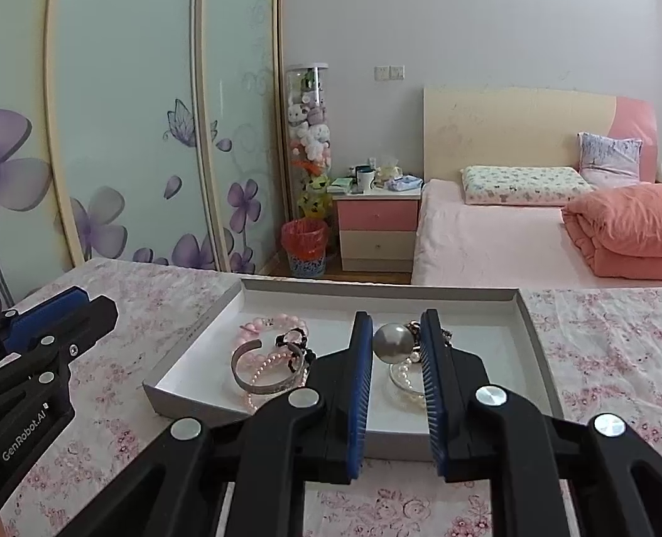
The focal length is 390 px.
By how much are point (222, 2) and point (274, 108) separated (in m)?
0.812

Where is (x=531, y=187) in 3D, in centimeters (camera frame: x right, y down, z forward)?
(94.8, -37.6, 164.4)

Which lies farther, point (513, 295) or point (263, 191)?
point (263, 191)

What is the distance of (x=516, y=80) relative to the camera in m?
1.872

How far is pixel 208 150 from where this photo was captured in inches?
63.29

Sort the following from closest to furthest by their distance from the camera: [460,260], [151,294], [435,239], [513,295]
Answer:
[513,295]
[151,294]
[460,260]
[435,239]

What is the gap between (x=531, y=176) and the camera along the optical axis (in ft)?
5.882

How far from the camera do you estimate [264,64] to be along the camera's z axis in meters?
2.025

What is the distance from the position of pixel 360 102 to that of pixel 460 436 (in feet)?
7.729

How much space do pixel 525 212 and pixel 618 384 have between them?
1.479 m

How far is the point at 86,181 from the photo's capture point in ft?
3.349

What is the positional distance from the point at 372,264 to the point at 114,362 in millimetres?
1875

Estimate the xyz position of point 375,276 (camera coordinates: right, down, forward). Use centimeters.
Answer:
(24.7, 4.7, 213.6)

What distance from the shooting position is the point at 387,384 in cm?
32.9

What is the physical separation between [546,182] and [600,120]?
65.4 centimetres

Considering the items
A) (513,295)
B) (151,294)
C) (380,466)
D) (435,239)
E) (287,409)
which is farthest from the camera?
(435,239)

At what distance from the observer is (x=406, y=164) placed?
2.261 metres

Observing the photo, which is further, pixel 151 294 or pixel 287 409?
pixel 151 294

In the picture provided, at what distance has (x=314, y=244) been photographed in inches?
83.45

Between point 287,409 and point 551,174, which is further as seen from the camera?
point 551,174

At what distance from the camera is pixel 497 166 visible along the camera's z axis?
1966mm

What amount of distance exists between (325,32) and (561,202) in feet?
5.561

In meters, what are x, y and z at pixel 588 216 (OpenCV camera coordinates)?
(0.897, -0.166, 1.137)
